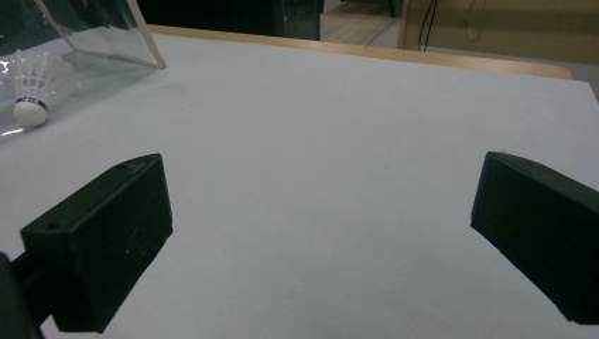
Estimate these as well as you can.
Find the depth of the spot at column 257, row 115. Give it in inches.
12.3
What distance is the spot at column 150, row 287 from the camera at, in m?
0.173
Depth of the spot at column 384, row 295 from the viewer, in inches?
6.3
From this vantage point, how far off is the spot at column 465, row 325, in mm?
146
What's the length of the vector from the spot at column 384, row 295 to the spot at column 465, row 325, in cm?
3.9
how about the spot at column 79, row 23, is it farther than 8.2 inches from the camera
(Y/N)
Y
